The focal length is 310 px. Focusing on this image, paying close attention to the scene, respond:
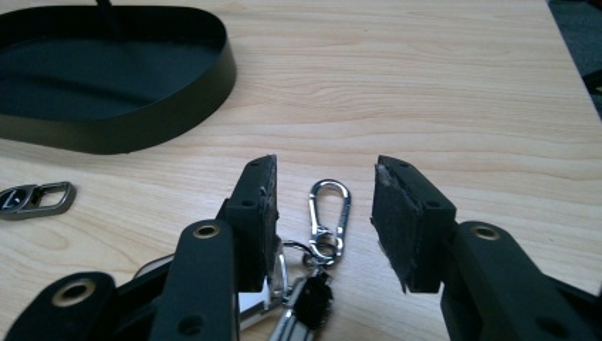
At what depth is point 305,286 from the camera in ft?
0.404

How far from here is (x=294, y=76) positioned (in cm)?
24.5

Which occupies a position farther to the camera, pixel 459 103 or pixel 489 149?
pixel 459 103

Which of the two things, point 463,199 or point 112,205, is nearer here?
point 463,199

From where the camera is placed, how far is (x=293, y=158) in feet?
0.615

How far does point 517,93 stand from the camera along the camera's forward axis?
0.679 ft

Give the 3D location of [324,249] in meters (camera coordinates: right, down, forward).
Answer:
(0.011, 0.038, 0.148)

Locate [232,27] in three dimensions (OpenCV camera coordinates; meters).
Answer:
(-0.069, -0.144, 0.311)

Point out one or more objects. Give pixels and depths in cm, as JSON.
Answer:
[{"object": "carabiner", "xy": [330, 206], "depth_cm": 16.3}]

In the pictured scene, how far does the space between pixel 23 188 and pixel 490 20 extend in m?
0.375

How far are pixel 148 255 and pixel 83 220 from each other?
0.168 feet

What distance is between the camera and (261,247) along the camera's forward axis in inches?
2.98

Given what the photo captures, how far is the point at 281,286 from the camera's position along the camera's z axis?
13.6 centimetres

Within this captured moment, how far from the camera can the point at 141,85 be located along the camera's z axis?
25.4 cm

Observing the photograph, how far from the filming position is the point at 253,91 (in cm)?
23.6

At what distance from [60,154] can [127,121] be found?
68mm

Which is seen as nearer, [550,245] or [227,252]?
[227,252]

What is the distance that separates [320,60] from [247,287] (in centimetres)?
21.7
